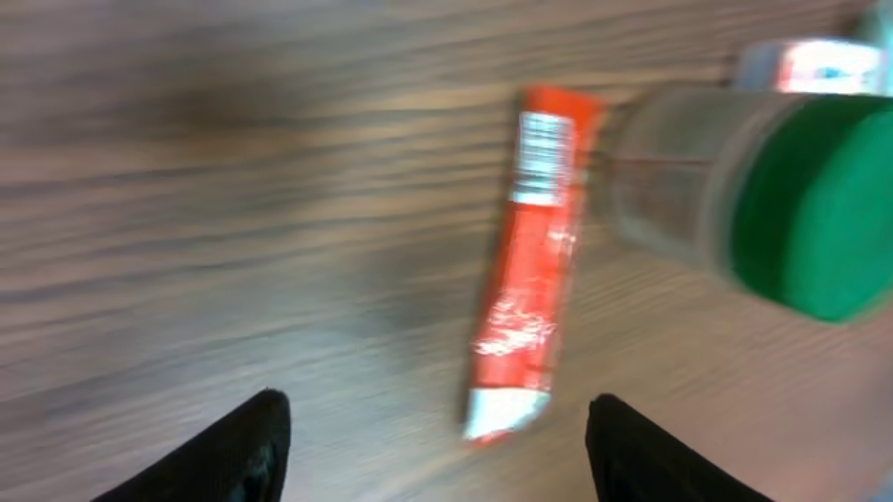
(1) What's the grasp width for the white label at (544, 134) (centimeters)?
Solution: About 2 centimeters.
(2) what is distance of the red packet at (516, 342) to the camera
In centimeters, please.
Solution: I'd estimate 19 centimeters.
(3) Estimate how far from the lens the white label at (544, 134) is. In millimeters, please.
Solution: It's about 171 millimeters away.
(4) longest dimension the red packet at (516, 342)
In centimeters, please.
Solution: It measures roughly 15 centimeters.
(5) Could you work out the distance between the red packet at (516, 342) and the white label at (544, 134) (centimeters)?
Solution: It's about 9 centimeters.
